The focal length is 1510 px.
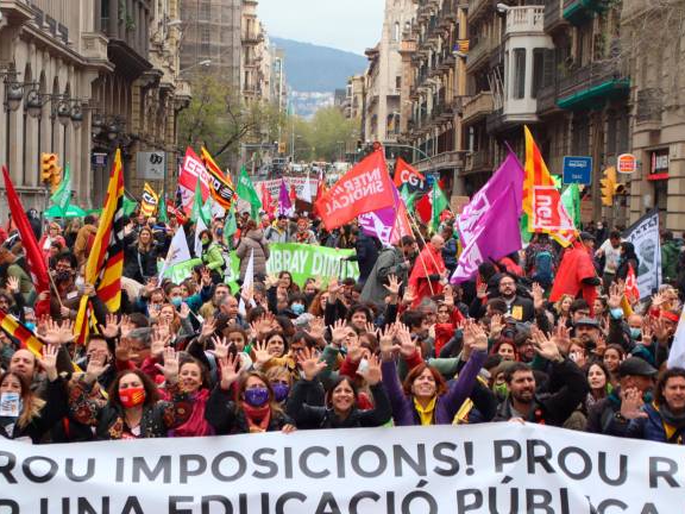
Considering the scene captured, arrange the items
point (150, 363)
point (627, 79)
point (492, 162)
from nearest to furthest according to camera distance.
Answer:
point (150, 363), point (627, 79), point (492, 162)

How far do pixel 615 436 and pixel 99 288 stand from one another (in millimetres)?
4660

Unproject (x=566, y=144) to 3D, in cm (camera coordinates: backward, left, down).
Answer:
(-4663, -691, -346)

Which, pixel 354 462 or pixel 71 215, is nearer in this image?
pixel 354 462

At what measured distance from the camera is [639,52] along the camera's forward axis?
27629 mm

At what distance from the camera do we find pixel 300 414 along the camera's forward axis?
25.8ft

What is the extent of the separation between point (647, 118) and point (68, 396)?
28039 mm

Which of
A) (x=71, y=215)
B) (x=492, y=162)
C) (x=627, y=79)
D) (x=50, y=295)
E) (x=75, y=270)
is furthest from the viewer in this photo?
(x=492, y=162)

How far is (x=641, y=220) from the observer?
49.6 ft

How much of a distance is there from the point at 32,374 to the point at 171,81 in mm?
72878

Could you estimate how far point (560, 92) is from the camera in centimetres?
4499

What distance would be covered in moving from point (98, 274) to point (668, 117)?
77.7 ft

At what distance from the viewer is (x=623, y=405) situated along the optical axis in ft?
25.4

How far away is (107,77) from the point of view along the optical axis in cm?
5767

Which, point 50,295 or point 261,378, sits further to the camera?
point 50,295

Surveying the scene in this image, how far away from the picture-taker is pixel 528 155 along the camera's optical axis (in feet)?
55.0

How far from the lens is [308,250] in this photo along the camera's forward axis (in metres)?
17.2

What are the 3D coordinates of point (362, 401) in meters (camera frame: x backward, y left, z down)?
(-8.08, -0.10, 0.77)

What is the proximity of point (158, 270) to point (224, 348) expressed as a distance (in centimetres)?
993

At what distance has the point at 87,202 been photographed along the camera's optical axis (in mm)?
50422

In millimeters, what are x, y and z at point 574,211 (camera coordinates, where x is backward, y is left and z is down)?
(-27217, -4181, -823)

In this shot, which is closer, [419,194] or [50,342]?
[50,342]

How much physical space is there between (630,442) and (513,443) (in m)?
0.58
